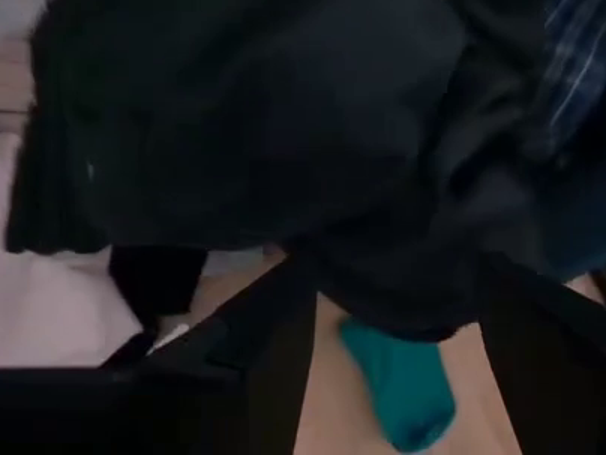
Q: Does a leftward nudge carry the blue plaid garment at [579, 35] toward the centre or away from the centre of the image?
A: toward the centre
Q: Suppose a robot must pull the blue plaid garment at [579, 35], not push it, so it lines up with the image centre. Which side of the blue plaid garment at [579, 35] should the gripper hold, right or left?
A: left
